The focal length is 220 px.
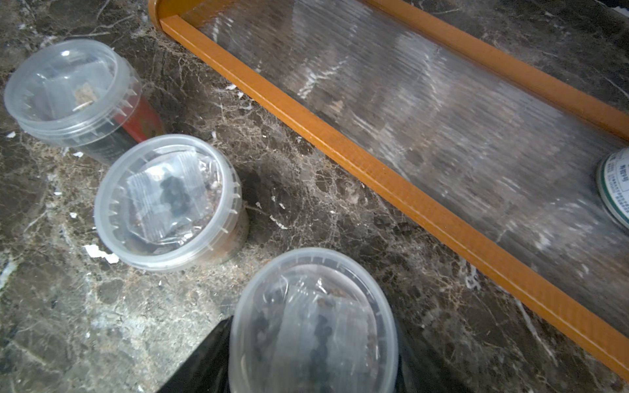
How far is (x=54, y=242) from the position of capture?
168mm

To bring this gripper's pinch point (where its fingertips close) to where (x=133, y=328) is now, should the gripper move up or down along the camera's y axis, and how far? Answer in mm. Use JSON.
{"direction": "down", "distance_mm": 30}

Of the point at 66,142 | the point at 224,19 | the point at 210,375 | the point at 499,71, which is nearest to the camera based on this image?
the point at 210,375

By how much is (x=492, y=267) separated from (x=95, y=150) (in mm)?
267

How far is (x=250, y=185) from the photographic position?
7.29 inches

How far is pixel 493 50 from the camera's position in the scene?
213mm

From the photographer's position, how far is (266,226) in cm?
17.4

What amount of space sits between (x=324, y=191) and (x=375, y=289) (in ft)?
0.33

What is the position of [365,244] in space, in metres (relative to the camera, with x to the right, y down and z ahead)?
(0.042, 0.031, 0.170)

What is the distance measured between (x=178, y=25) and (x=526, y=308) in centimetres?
37.0

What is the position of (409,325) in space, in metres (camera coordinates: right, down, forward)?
(0.067, 0.080, 0.152)

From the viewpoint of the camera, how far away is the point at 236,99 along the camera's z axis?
21.6 centimetres

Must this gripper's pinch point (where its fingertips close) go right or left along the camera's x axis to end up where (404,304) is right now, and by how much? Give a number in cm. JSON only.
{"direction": "right", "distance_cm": 6.5}

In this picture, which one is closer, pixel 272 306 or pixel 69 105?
pixel 272 306

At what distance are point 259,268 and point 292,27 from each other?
24.6cm

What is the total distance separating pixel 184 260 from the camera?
104 millimetres

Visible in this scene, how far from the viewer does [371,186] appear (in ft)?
0.54

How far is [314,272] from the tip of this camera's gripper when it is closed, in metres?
0.02

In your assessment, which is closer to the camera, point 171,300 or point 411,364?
point 411,364

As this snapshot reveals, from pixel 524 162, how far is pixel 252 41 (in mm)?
290

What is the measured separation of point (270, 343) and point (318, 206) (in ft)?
0.34

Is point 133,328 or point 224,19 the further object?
point 224,19

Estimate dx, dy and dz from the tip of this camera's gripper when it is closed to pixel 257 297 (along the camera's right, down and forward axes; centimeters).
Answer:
(-2.4, -1.2, 0.2)

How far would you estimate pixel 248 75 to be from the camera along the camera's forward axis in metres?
0.20

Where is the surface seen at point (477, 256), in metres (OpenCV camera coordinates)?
(0.108, 0.033, 0.143)

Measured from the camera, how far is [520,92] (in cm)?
21.9

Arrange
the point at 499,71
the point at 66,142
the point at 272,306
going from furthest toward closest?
the point at 499,71 > the point at 66,142 > the point at 272,306
